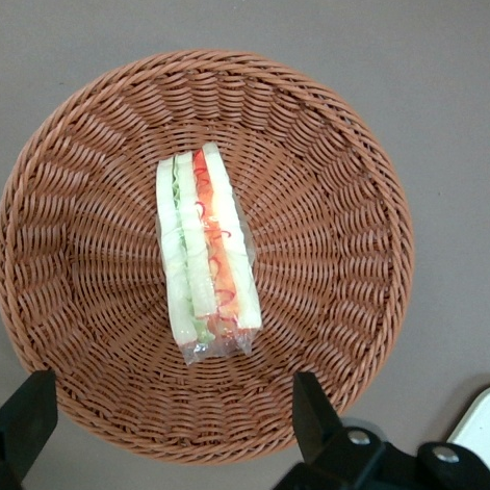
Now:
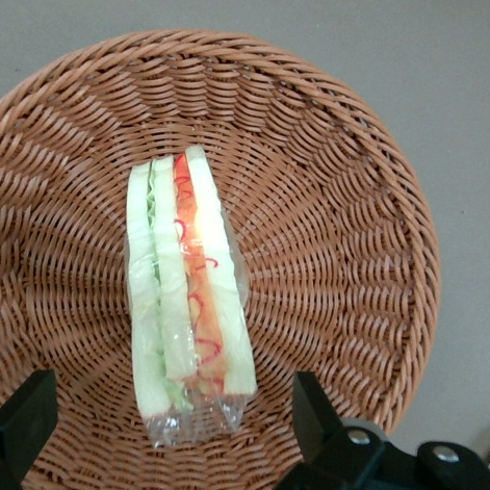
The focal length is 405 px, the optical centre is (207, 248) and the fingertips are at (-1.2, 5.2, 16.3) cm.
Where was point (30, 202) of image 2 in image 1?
[75, 192]
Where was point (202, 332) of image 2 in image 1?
[220, 284]
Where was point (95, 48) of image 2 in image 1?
[129, 66]
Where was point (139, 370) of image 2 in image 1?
[174, 311]
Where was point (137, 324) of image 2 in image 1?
[171, 279]
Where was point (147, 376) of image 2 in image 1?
[180, 315]
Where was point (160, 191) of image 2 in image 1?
[183, 180]
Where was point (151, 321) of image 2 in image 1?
[181, 277]
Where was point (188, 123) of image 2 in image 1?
[204, 124]
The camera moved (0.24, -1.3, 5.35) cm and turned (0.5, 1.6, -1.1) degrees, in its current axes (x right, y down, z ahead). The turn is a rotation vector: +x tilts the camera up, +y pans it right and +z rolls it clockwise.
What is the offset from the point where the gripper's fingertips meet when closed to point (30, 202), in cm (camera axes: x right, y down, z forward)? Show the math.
Match in image 1: (75, 192)
Lens distortion: small
Without the rotation = (75, 192) rotated by (-0.5, -1.6, 1.1) degrees = (64, 192)
Shift in x = 64 - 30 = 34 px
Pixels from centre = 64 - 207 = -143 px
Depth = (focal length * move right - pixels from centre * move ahead) / shift = (405 * 0.24 - (-143) * 5.35) / 34 = (97.2 - (-765.05)) / 34 = 862.25 / 34 = 25.4 cm
Right of the camera = (x - centre x) * depth / focal length = (30 - 207) * 25.4 / 405 = -11.1 cm
Down from the camera = (y - centre y) * depth / focal length = (202 - 248) * 25.4 / 405 = -2.9 cm
Offset = (right, down, depth) - fingertips = (-11.1, -2.9, 25.4) - (-1.2, 5.2, 16.3) = (-9.9, -8.1, 9.1) cm
Is that point where the fingertips would close? no
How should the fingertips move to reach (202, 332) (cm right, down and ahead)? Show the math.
Match in image 1: (220, 284)
Lens distortion: small
Without the rotation = (220, 284) rotated by (-0.5, -1.6, 1.1) degrees = (208, 288)
Shift in y = 288 - 332 = -44 px
Pixels from centre = 288 - 248 = 40 px
Depth = (focal length * move down - pixels from centre * move ahead) / shift = (405 * (-1.3) - 40 * 5.35) / (-44) = (-526.5 - 214) / (-44) = -740.5 / (-44) = 16.8 cm
Right of the camera = (x - centre x) * depth / focal length = (202 - 207) * 16.8 / 405 = -0.2 cm
Down from the camera = (y - centre y) * depth / focal length = (332 - 248) * 16.8 / 405 = 3.5 cm
Offset = (right, down, depth) - fingertips = (-0.2, 3.5, 16.8) - (-1.2, 5.2, 16.3) = (1.0, -1.7, 0.5) cm
Is that point where the fingertips would close? maybe
